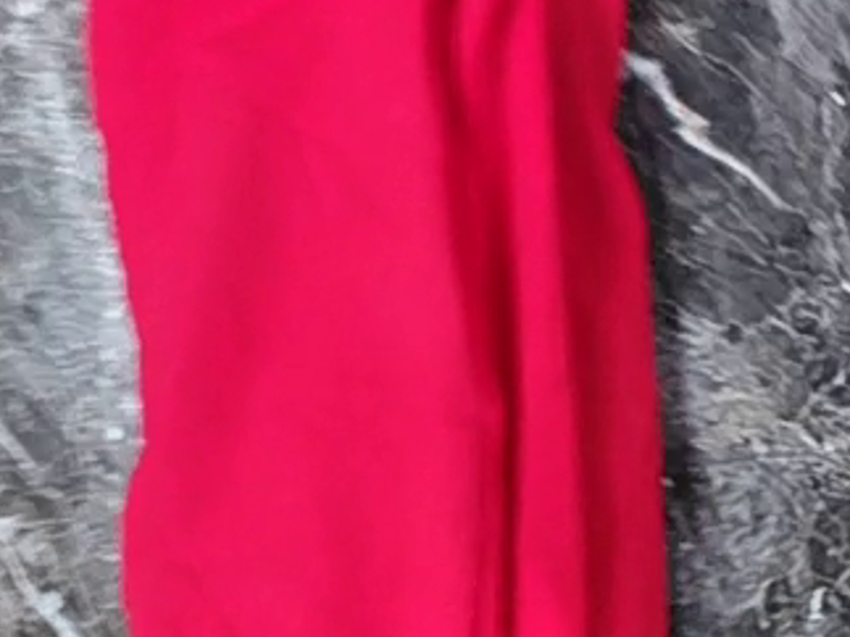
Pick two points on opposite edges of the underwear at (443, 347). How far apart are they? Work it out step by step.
Physical size ≈ 8.7 cm
Edge pixels: (137, 362), (653, 338)
Size in pixels = √((653 − 137)² + (362 − 338)²) = 517 px
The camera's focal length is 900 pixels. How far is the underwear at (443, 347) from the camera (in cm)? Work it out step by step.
Depth = focal length × physical size / size in pixels = 900 × 8.7 / 517 = 15.1 cm
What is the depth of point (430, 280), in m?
0.130
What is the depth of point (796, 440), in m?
0.145
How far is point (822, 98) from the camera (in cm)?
14.0
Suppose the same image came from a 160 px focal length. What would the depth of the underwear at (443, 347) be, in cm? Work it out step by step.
Depth = focal length × physical size / size in pixels = 160 × 8.7 / 517 = 2.7 cm
